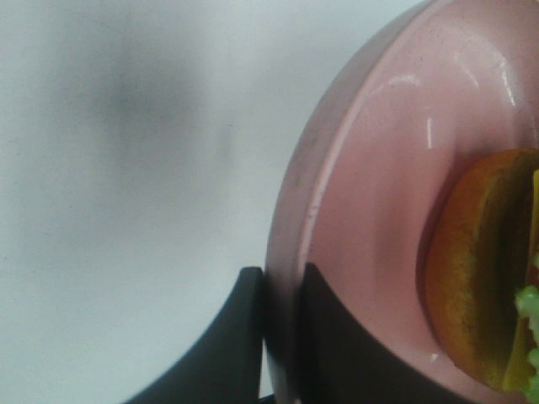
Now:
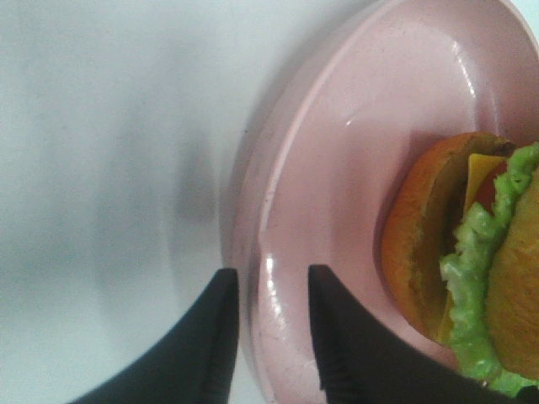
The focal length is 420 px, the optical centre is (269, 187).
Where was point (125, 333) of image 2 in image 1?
[151, 229]
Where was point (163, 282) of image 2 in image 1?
[175, 204]
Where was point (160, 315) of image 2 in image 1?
[171, 223]
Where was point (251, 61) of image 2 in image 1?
[236, 88]
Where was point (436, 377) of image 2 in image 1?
on the gripper
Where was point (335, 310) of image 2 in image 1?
on the gripper
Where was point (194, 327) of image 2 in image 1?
on the gripper
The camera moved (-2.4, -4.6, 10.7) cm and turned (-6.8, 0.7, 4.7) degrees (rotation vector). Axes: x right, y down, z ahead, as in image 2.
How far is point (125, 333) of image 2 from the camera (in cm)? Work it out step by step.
Same point in image 1: (151, 229)
Lens distortion: small
Without the rotation = (151, 229) rotated by (6.8, -0.7, -4.7) degrees = (148, 189)
Parallax in y = 189 - 333 = -144 px
Pixels from centre = 189 - 187 = 2 px
Depth = (focal length * move down - pixels from centre * move ahead) / parallax = (420 * (-4.6) - 2 * 10.7) / (-144) = (-1932 - 21.4) / (-144) = -1953.4 / (-144) = 13.6 cm
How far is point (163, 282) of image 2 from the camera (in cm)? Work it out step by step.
Same point in image 1: (175, 204)
Lens distortion: small
Without the rotation = (175, 204) rotated by (6.8, -0.7, -4.7) degrees = (169, 162)
Parallax in y = 162 - 282 = -120 px
Pixels from centre = 162 - 187 = -25 px
Depth = (focal length * move down - pixels from centre * move ahead) / parallax = (420 * (-4.6) - (-25) * 10.7) / (-120) = (-1932 - (-267.5)) / (-120) = -1664.5 / (-120) = 13.9 cm
